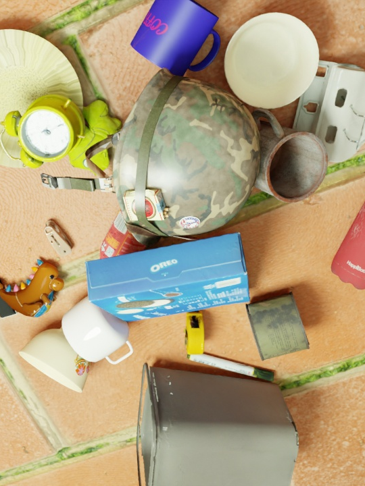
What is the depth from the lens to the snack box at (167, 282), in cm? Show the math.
Edge pixels: (88, 293), (246, 266)
Physical size across the view ≈ 22.1 cm
Apparent size = √((246 - 88)² + (293 - 266)²) = 160 px
Focal length ≈ 620 px
Distance = focal length · physical size / apparent size = 620 · 22.1 / 160 = 85.6 cm
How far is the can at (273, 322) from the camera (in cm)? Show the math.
Edge pixels: (270, 297), (286, 354)
Physical size across the view ≈ 8.9 cm
Apparent size = √((286 - 270)² + (354 - 297)²) = 59 px
Distance = focal length · physical size / apparent size = 620 · 8.9 / 59 = 93.5 cm
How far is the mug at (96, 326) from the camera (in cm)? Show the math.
Edge pixels: (64, 315), (129, 356)
Physical size across the view ≈ 11.8 cm
Apparent size = √((129 - 64)² + (356 - 315)²) = 77 px
Distance = focal length · physical size / apparent size = 620 · 11.8 / 77 = 95.0 cm
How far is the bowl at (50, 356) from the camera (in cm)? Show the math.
Edge pixels: (22, 348), (82, 391)
Physical size across the view ≈ 11.7 cm
Apparent size = √((82 - 22)² + (391 - 348)²) = 74 px
Distance = focal length · physical size / apparent size = 620 · 11.7 / 74 = 98.0 cm
